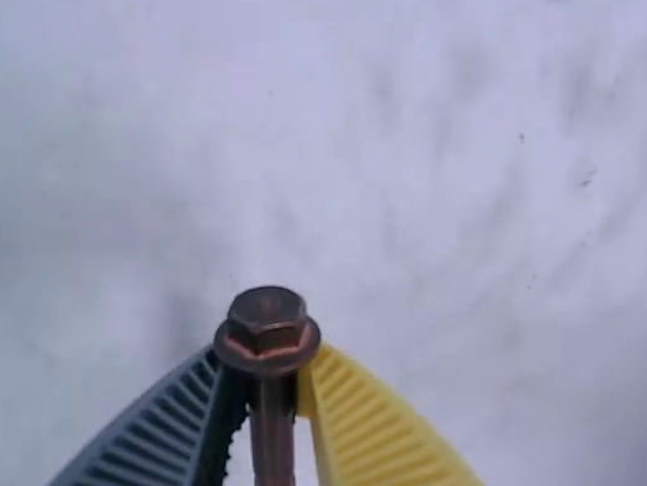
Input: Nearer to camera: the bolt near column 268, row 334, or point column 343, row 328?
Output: The bolt near column 268, row 334
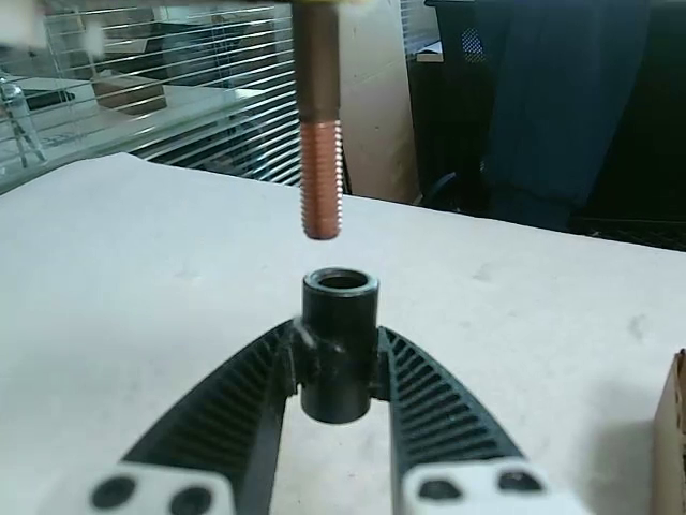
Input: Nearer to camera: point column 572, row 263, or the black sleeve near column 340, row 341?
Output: The black sleeve near column 340, row 341
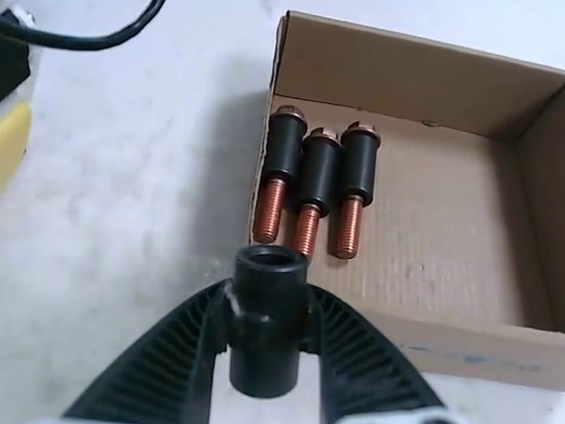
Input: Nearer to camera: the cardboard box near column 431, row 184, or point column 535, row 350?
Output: Point column 535, row 350
